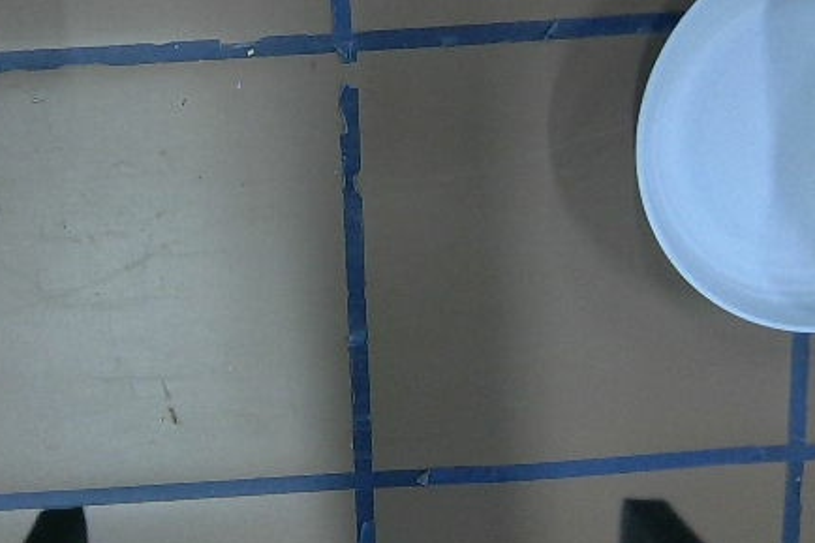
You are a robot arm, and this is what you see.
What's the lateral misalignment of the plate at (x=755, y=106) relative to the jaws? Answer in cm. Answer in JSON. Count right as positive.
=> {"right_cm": 23.1}
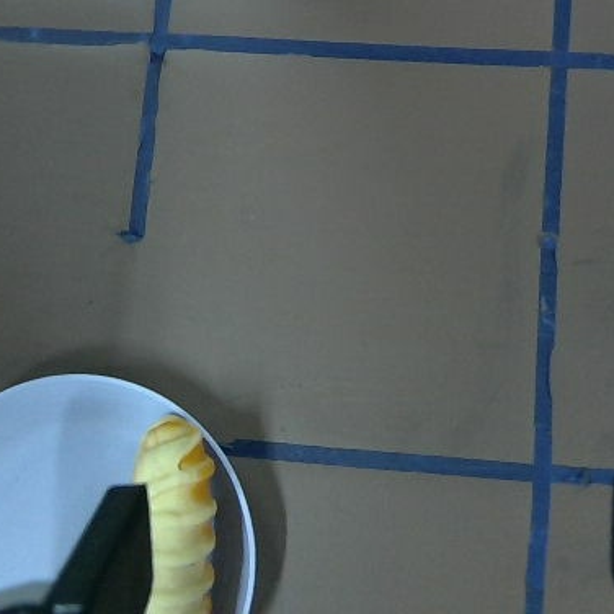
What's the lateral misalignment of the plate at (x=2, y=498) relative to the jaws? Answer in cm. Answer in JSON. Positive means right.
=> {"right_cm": -19.7}
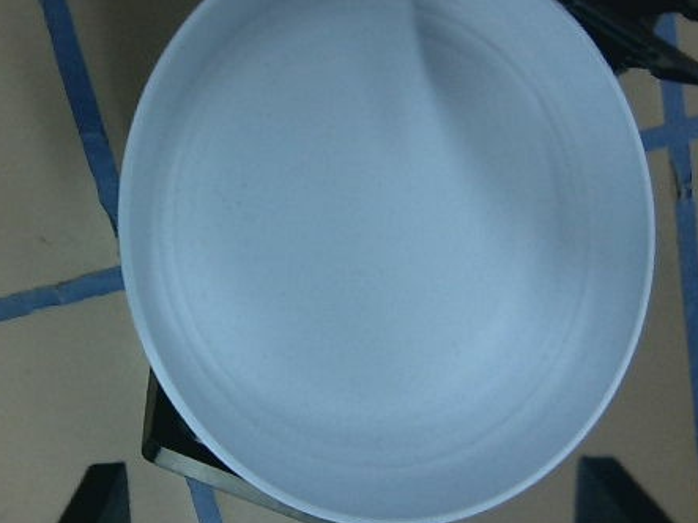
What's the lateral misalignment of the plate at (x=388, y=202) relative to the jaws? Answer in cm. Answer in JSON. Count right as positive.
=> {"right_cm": 2.4}
